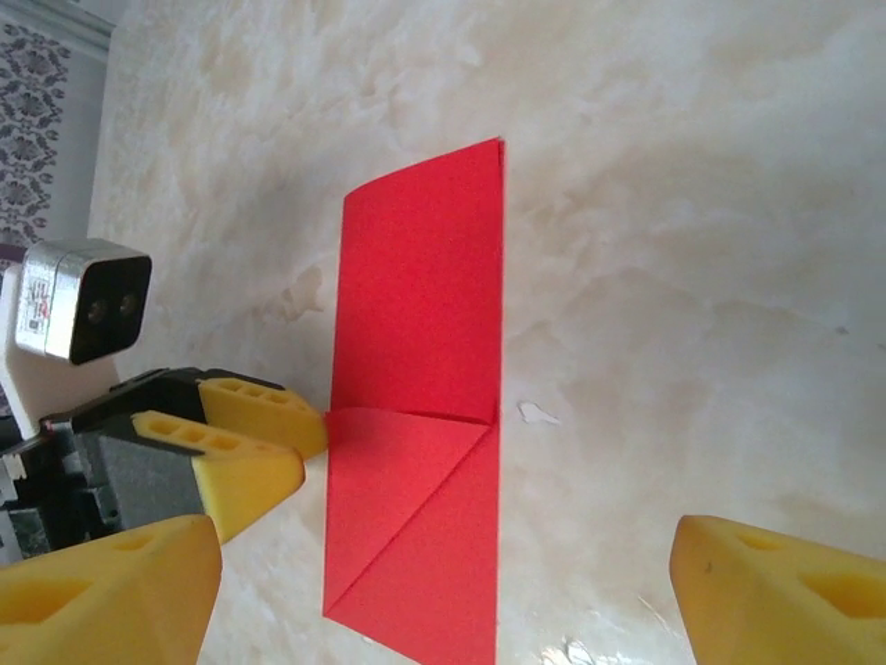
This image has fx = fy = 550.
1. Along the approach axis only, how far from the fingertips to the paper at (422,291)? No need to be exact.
14 centimeters.
